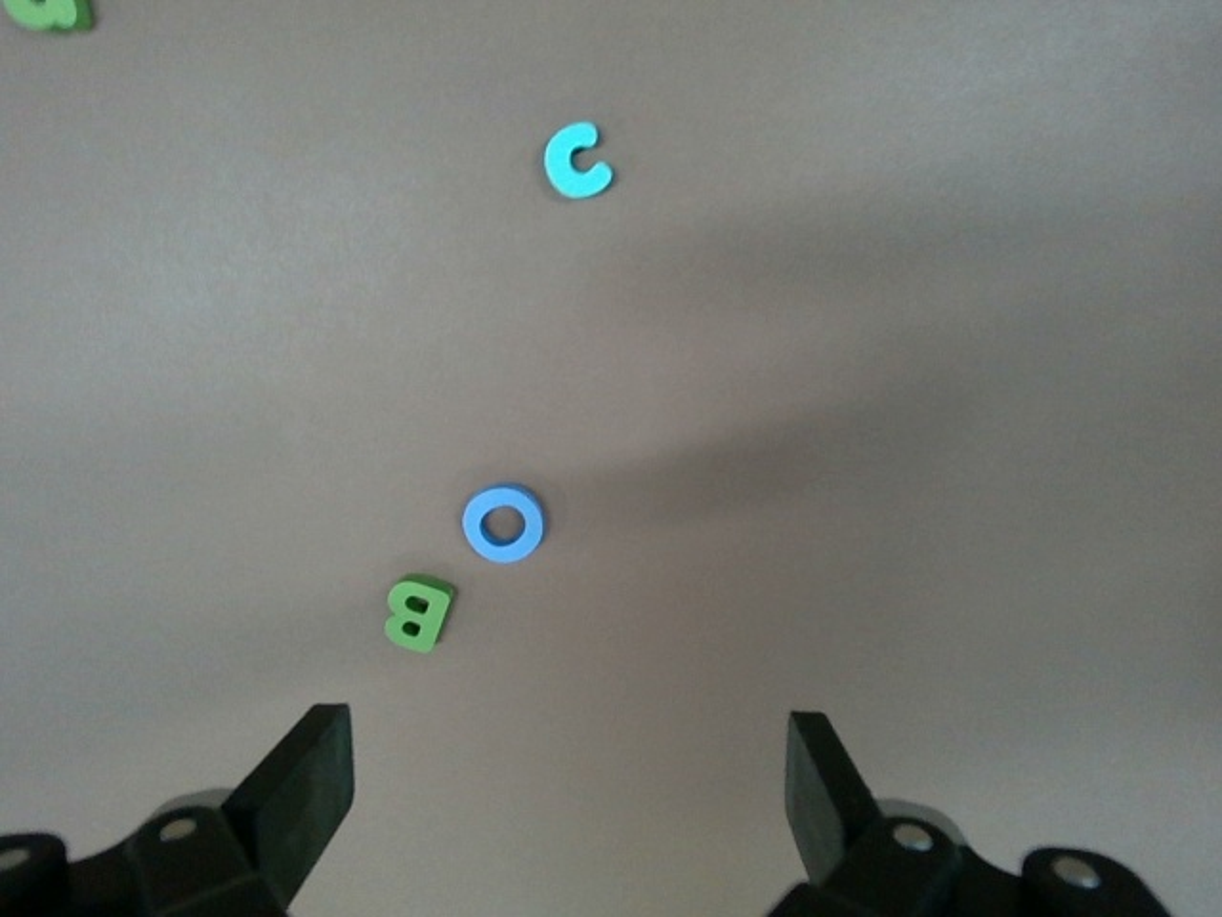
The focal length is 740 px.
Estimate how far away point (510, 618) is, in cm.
32.4
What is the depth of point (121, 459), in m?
0.297
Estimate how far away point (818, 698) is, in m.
0.342
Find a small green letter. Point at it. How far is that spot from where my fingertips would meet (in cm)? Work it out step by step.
Where the fingertips would meet: at (570, 746), depth ≈ 16.4 cm
Small green letter: at (422, 600), depth ≈ 32.1 cm
Forward = object depth - fingertip depth = 32.1 - 16.4 = 15.7 cm
Right of the fingertips ≈ -7.4 cm
Down from the fingertips ≈ -0.4 cm
Total distance = sqrt(forward^2 + right^2 + down^2) = sqrt(15.7^2 + (-7.4)^2 + (-0.4)^2) = 17.4 cm
